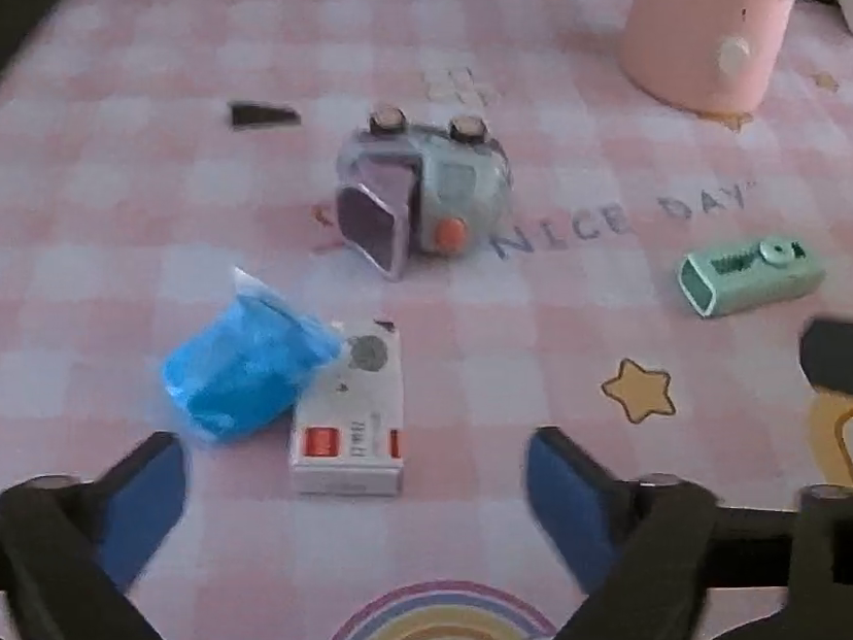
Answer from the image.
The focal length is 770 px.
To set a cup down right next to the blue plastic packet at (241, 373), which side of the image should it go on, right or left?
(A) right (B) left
B
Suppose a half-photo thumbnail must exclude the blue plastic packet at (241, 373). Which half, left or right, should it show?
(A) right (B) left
A
